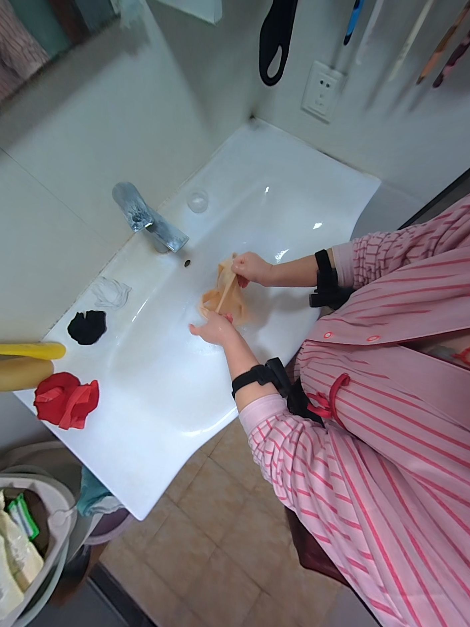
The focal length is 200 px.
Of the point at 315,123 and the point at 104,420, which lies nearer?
the point at 104,420

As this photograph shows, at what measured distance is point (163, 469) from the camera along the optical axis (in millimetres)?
425

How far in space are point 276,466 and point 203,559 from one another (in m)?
1.475

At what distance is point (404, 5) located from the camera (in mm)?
315

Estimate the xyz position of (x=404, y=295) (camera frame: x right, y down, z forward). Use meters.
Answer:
(0.181, -0.019, 0.213)

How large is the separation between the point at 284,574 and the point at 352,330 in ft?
5.275

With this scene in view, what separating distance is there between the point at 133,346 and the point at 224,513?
128.0cm

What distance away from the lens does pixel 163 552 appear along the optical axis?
3.789ft

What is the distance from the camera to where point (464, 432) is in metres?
0.132

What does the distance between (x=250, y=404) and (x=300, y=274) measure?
26.1 cm

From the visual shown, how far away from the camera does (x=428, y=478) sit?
0.438 ft

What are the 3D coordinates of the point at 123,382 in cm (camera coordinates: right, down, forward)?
(-26.9, 16.7, 48.3)

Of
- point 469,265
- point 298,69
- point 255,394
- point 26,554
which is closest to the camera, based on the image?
point 469,265

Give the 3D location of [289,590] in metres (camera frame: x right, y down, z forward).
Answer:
(0.291, 1.471, 1.064)

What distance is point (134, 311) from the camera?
1.734 feet

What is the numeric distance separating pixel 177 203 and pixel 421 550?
2.239ft

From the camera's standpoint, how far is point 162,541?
1.177 meters

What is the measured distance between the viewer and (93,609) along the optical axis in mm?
1056

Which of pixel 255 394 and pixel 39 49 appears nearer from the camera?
pixel 255 394

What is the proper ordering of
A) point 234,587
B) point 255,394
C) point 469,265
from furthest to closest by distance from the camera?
point 234,587
point 255,394
point 469,265

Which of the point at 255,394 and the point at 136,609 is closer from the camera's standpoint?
the point at 255,394

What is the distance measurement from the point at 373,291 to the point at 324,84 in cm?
53.2

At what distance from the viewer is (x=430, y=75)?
33.9 centimetres
